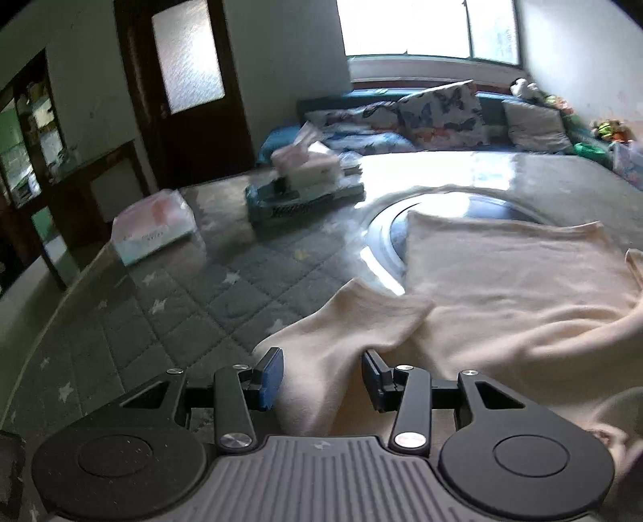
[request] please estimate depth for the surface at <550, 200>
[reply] 0.36 m
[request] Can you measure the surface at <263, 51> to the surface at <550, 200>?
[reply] 2.07 m
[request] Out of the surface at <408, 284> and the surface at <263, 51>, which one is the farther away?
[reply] the surface at <263, 51>
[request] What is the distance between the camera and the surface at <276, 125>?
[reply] 1.91 m
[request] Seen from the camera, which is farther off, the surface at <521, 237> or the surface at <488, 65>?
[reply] the surface at <488, 65>
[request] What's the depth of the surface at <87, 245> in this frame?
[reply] 2.23 m
